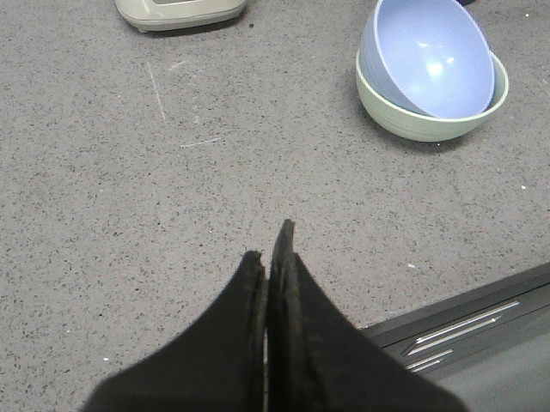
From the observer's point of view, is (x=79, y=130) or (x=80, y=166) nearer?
(x=80, y=166)

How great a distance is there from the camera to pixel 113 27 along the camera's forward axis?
19.33 inches

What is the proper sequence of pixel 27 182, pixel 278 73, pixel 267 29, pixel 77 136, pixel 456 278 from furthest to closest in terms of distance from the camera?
pixel 267 29 > pixel 278 73 > pixel 77 136 > pixel 27 182 > pixel 456 278

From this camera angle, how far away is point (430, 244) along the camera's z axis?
338 mm

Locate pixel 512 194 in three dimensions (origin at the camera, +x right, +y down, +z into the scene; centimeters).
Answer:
(20.6, 0.7, 37.0)

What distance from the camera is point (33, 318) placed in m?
0.293

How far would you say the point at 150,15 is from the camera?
1.476 feet

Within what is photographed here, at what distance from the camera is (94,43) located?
0.473 metres

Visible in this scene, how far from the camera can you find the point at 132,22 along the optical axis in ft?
1.519

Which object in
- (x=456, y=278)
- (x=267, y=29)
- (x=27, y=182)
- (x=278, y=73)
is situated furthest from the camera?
(x=267, y=29)

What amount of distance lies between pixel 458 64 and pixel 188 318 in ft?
1.118

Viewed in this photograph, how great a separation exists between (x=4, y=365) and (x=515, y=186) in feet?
1.366

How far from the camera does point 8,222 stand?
33.6 cm

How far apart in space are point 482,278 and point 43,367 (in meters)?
0.315

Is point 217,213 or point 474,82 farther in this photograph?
point 474,82

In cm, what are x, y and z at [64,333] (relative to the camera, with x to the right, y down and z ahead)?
(-14.3, 9.9, 28.8)

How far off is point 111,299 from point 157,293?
1.27 inches

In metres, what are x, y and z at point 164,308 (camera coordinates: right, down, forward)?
(-0.079, 0.086, 0.300)

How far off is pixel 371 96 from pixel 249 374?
32.5 centimetres

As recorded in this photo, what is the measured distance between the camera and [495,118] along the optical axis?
1.389 feet

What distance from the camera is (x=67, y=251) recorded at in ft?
1.062

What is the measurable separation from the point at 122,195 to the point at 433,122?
0.264m

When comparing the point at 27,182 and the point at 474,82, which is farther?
the point at 474,82
